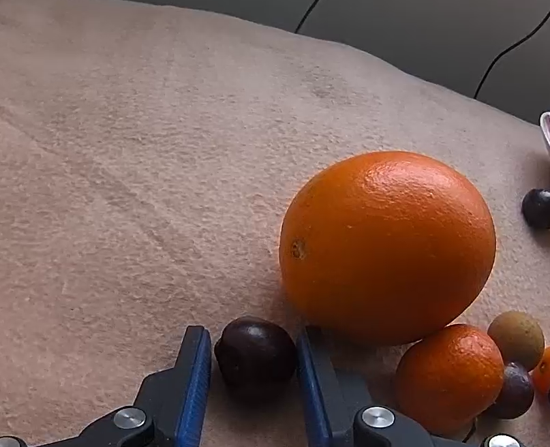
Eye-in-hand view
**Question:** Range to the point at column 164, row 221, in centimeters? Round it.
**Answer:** 15

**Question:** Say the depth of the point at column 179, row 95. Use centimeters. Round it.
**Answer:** 20

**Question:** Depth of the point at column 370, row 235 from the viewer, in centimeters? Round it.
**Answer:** 11

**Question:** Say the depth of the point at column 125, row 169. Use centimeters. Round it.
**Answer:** 16

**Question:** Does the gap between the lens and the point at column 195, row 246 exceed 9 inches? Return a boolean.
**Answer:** False

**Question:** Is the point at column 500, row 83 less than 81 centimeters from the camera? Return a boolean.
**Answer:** True

